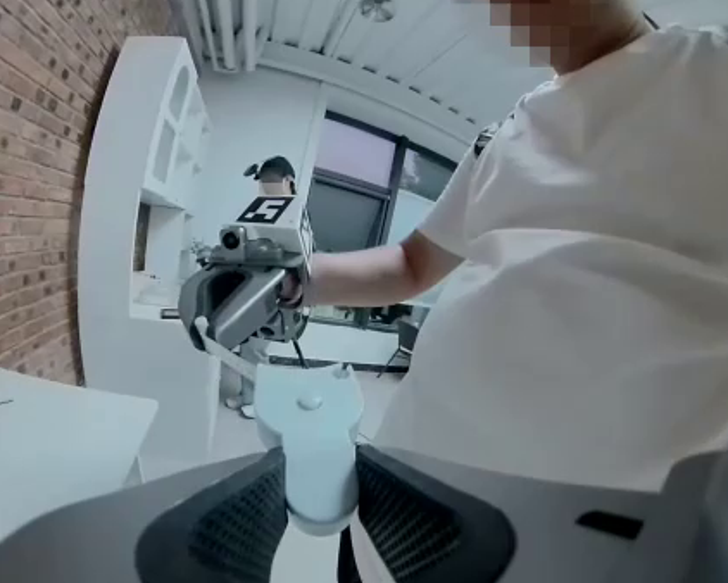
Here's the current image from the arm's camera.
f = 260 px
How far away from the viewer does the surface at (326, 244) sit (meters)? 2.525 m
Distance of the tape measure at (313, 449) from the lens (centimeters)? 10.1 cm
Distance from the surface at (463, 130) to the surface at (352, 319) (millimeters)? 2377 mm
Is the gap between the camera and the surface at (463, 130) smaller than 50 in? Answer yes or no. no
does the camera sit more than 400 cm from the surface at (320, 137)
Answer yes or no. no
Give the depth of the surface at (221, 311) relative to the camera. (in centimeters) 17.7 cm
